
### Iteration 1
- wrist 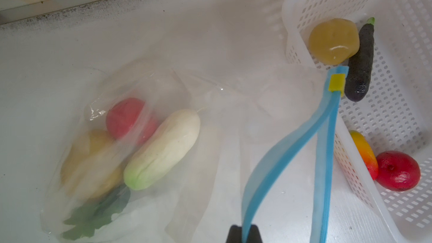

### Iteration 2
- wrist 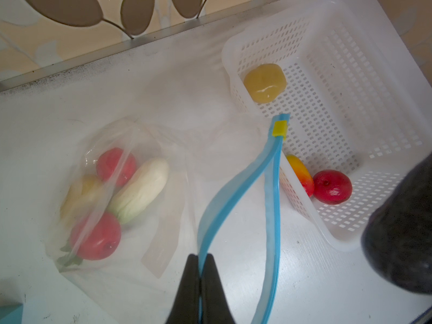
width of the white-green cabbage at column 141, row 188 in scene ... 5.1 cm
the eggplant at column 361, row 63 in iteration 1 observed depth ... 33.3 cm
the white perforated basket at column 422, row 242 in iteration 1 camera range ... 24.1 cm
